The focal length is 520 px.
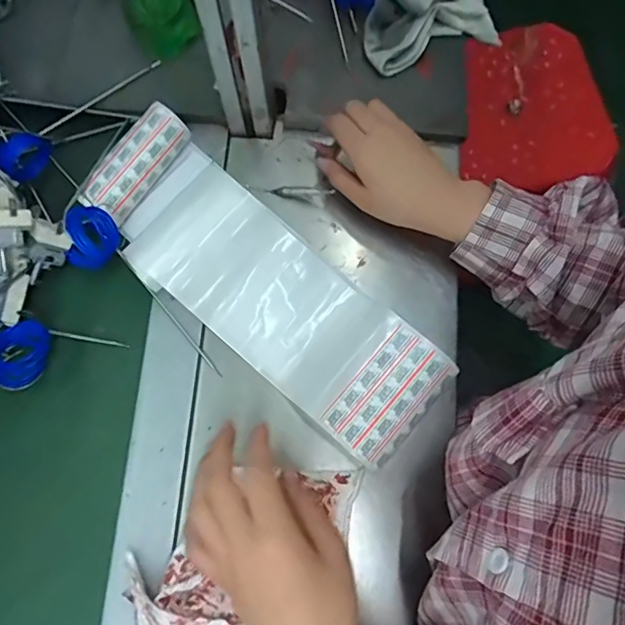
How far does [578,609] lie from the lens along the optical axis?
8.28 inches

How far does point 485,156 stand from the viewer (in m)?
0.776

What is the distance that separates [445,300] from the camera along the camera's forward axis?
1.491 feet

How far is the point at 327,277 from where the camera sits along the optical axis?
18.02 inches

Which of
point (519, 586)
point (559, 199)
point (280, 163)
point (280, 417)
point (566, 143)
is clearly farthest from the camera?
point (566, 143)

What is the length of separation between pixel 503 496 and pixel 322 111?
372 millimetres

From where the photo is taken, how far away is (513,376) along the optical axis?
608 millimetres

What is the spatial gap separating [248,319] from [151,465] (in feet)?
0.474

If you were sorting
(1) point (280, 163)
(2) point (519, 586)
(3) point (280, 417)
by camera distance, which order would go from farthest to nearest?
(1) point (280, 163)
(3) point (280, 417)
(2) point (519, 586)

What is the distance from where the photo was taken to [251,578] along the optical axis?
11.30 inches

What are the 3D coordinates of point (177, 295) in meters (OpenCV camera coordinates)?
(-0.112, -0.014, 0.427)

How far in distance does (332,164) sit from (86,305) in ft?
0.825

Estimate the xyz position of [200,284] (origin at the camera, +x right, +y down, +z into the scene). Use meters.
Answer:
(-0.094, -0.024, 0.434)

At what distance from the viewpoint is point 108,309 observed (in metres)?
0.460

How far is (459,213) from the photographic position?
0.418 m

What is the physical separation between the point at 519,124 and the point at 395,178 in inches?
19.40

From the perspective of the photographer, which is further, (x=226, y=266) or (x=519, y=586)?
(x=226, y=266)

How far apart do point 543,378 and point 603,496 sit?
0.073m

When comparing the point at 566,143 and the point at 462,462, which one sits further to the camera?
the point at 566,143

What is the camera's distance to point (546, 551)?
23.0 centimetres

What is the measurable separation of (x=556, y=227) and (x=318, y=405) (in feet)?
0.751

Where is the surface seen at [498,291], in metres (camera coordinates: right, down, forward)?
(0.154, -0.017, 0.428)
